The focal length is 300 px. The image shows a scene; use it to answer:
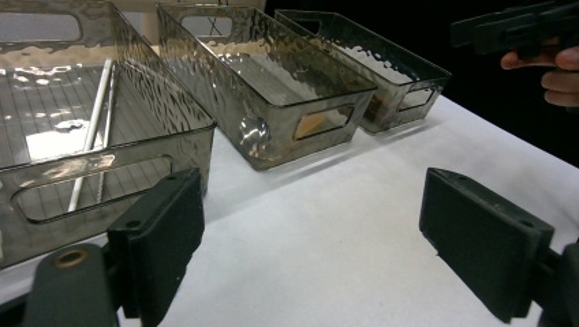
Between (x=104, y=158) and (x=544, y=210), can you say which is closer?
(x=104, y=158)

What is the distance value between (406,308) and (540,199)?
0.952 ft

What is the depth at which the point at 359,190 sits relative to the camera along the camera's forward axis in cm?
31.0

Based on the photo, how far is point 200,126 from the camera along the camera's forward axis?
0.233 metres

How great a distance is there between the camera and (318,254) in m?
0.238

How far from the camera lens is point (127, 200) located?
199 mm

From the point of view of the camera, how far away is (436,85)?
16.62 inches

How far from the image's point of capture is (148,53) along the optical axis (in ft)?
0.920

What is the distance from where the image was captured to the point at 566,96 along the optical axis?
0.290 metres

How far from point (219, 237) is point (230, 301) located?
0.165 ft

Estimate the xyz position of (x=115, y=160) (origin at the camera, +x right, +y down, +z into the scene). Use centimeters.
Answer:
(-10.3, -0.2, 17.4)

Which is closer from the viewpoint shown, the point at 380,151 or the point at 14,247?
the point at 14,247

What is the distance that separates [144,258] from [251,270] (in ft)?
0.545

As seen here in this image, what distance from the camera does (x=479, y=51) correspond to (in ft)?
0.843

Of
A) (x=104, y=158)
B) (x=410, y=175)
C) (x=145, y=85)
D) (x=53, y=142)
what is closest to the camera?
(x=104, y=158)

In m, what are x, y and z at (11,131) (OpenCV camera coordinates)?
(-0.242, -0.028, 0.256)

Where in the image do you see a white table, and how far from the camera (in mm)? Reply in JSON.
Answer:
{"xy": [327, 225], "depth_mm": 263}

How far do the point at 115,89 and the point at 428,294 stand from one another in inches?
14.85
